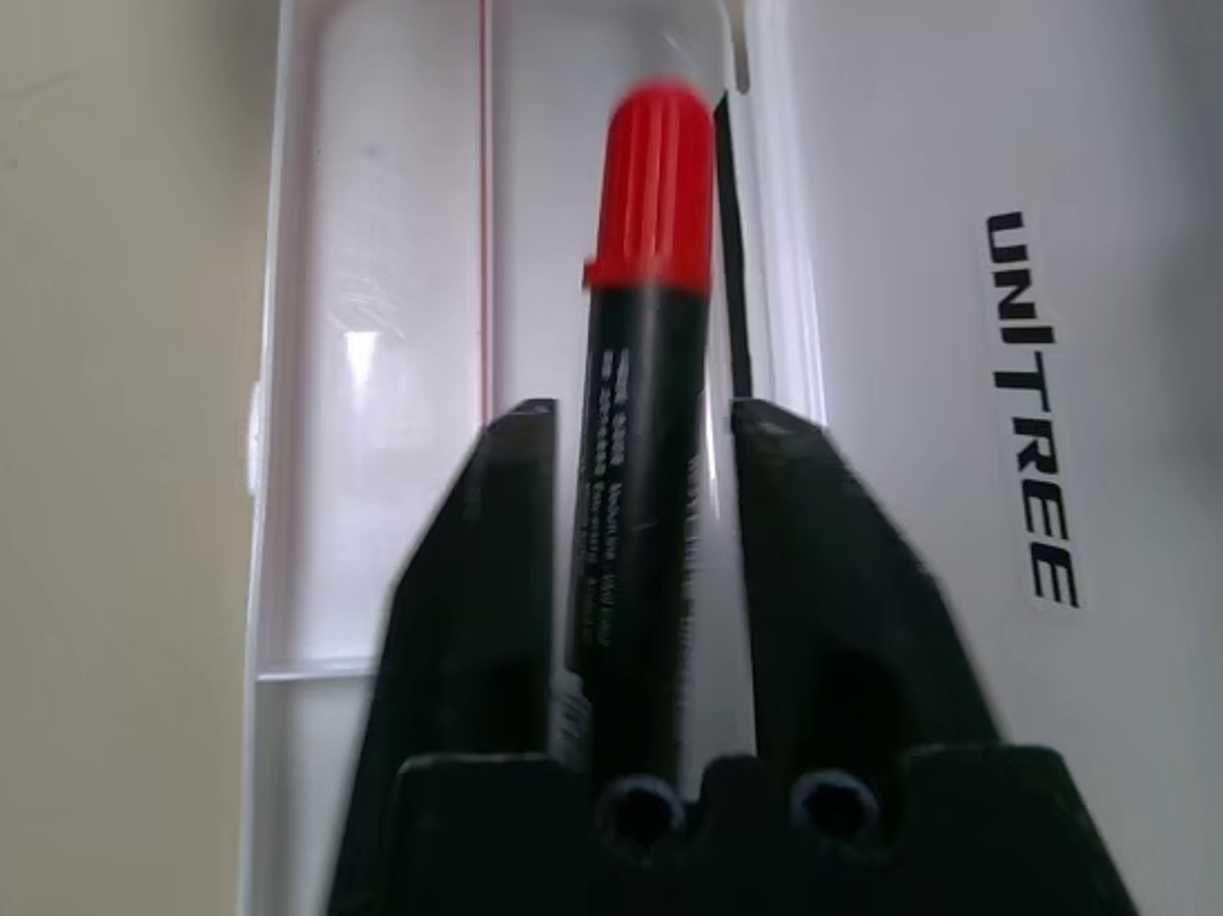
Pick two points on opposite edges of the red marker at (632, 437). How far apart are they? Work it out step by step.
Real size ≈ 1.6 cm
Endpoints: (582, 435), (696, 440)
Apparent size = sqrt((696 - 582)^2 + (440 - 435)^2) = 114 px
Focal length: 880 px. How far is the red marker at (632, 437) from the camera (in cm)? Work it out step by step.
Distance = focal length * real size / apparent size = 880 * 1.6 / 114 = 12.4 cm
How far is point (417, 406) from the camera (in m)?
0.16
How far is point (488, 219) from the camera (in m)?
0.17
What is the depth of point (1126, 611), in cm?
10.2
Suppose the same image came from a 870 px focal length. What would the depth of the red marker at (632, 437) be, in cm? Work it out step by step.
Distance = focal length * real size / apparent size = 870 * 1.6 / 114 = 12.2 cm
